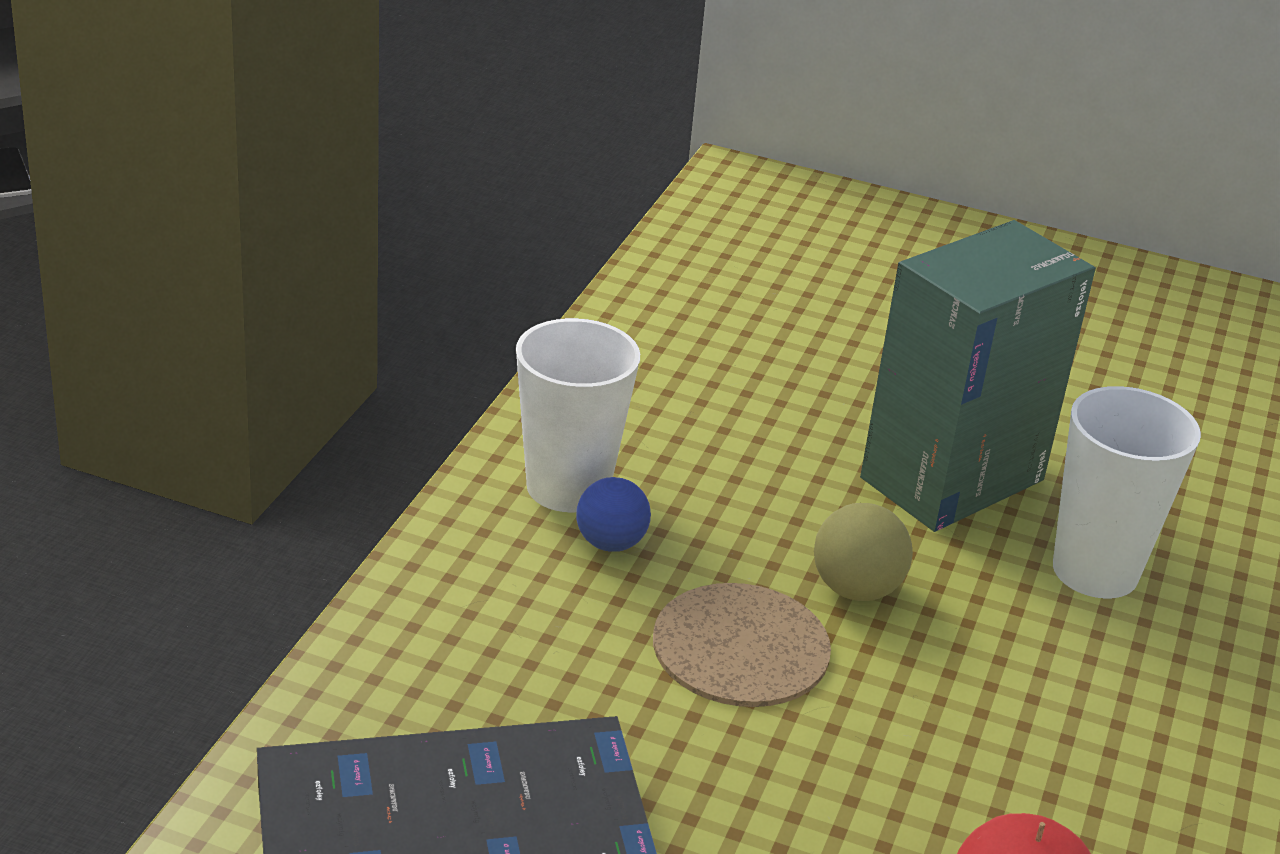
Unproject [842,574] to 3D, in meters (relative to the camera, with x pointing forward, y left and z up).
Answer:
(1.104, -0.112, -0.082)

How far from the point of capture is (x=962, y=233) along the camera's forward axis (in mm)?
1497

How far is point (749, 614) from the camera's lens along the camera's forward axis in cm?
110.9

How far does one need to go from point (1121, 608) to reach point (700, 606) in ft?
0.805

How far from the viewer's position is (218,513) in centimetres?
243.0

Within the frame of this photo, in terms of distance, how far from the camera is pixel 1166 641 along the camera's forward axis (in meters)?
1.125

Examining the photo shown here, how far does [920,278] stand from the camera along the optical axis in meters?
1.131

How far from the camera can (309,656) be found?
105.9 cm

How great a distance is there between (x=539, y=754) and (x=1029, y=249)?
0.428 meters

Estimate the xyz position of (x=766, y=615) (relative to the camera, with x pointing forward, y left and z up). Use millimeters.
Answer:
(1110, -70, -105)

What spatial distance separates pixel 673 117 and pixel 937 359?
7.678 feet

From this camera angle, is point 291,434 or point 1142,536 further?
point 291,434

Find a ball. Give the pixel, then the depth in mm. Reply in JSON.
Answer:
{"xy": [613, 514], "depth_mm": 1124}

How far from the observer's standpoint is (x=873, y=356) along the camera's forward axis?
1.346 metres

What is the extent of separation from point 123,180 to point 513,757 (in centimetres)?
140.8

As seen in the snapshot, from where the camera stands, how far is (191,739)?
212.1 centimetres

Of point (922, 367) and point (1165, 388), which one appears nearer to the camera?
point (922, 367)
